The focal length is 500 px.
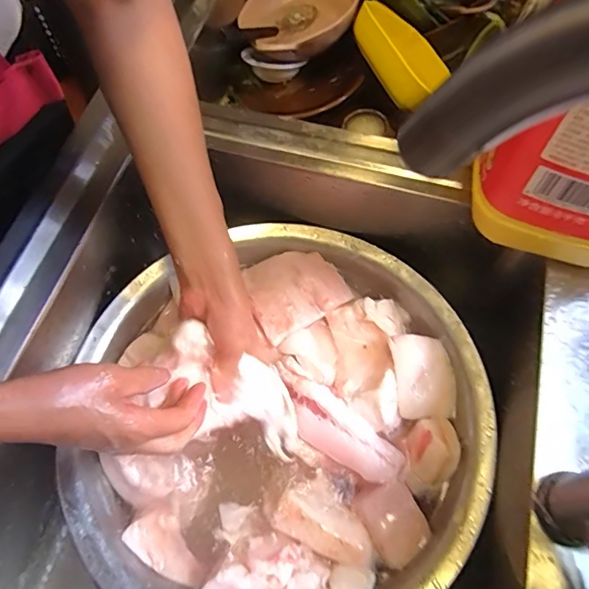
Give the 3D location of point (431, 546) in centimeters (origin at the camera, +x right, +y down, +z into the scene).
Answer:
(12.2, 22.4, 44.4)

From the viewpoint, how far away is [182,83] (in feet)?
1.271

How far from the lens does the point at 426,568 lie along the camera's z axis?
433 mm

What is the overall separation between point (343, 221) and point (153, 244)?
23.4 centimetres

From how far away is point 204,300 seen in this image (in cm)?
43.8

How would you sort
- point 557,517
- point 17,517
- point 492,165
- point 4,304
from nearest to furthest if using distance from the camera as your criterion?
point 557,517
point 492,165
point 4,304
point 17,517

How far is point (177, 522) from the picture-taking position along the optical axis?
48.1 centimetres

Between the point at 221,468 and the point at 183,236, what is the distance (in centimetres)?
23.5

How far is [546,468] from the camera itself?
36.6 cm

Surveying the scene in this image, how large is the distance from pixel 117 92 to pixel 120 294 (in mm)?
229

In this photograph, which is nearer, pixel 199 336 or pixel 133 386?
pixel 133 386

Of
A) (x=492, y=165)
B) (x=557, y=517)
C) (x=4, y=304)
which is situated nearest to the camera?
(x=557, y=517)

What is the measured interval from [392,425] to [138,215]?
1.158ft

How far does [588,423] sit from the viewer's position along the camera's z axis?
0.378 m

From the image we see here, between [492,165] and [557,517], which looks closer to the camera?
[557,517]

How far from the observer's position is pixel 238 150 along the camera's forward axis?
1.659 ft

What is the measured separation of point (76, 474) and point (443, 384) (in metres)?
0.369

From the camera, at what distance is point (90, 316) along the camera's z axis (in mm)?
515

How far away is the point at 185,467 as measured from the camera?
492 mm

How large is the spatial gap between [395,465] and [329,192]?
11.10 inches

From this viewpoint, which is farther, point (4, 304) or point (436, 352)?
point (436, 352)

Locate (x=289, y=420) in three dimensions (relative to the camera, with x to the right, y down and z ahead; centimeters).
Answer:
(-0.5, 12.5, 49.5)

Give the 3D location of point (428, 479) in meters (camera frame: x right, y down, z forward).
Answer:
(0.129, 0.178, 0.480)
